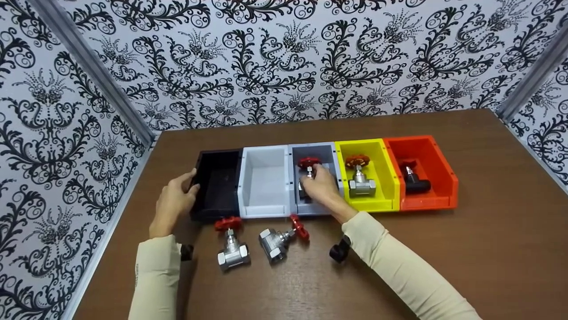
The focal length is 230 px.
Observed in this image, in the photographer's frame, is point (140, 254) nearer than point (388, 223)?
Yes

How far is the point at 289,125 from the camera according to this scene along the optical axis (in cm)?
80.0

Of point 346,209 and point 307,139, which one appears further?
point 307,139

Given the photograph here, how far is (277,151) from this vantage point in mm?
663

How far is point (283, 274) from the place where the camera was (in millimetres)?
489

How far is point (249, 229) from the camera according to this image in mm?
561

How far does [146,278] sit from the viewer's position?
1.300 feet

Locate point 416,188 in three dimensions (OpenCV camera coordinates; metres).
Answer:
(0.322, 0.072, 0.559)

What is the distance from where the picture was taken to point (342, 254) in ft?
1.430

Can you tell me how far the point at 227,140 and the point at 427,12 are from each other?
64.1 centimetres

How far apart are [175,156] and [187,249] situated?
0.364 m

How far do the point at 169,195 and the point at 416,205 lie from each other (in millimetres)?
541

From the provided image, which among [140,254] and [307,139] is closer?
[140,254]

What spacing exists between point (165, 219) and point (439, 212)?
1.971 feet

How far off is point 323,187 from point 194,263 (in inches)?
13.14

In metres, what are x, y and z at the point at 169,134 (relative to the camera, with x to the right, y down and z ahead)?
(-0.397, -0.082, 0.812)

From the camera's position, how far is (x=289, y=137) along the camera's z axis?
31.49 inches

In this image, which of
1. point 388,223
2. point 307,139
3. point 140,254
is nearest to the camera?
point 140,254

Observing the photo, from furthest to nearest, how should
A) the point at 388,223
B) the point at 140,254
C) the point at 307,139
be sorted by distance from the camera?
the point at 307,139 > the point at 388,223 > the point at 140,254

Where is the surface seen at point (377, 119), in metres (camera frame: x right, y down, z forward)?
(0.321, -0.128, 0.781)

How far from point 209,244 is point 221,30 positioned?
503 mm

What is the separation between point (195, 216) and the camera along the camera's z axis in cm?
55.7

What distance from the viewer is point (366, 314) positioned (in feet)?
1.383
